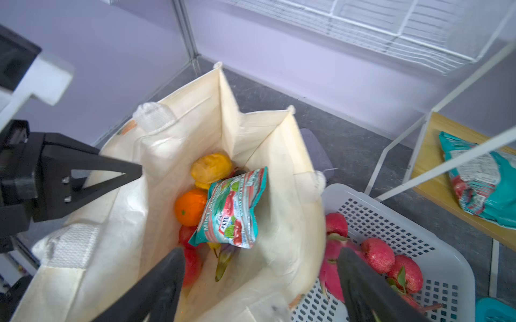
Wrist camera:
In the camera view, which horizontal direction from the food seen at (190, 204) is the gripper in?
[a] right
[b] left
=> a
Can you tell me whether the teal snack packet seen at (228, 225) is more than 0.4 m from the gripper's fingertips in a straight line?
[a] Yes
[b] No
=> b
